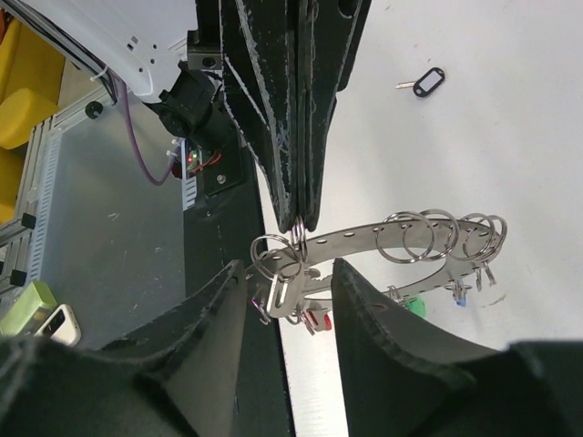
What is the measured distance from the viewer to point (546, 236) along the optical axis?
376mm

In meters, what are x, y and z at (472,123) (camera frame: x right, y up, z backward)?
(0.211, 0.111, -0.456)

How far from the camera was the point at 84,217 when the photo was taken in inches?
28.47

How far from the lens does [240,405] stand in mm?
444

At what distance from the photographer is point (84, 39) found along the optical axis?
440 millimetres

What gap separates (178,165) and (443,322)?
472mm

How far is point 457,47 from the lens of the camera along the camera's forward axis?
50.6cm

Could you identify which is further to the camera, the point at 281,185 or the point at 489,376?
the point at 281,185

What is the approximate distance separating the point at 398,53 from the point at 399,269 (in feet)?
1.021

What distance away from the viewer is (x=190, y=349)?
0.071 metres

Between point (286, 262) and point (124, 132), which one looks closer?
point (286, 262)

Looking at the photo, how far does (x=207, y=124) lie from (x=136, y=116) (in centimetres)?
27.3

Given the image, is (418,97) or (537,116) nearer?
(537,116)

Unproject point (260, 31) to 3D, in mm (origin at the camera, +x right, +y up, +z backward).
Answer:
(-11, 63, -132)

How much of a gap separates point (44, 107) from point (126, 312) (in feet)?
6.711

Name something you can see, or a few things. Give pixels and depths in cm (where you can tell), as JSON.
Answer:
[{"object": "white desk", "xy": [561, 164], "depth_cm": 39.5}, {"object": "keyring", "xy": [379, 248]}]

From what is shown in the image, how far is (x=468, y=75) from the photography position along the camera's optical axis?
48.4 centimetres

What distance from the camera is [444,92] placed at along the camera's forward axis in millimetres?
488
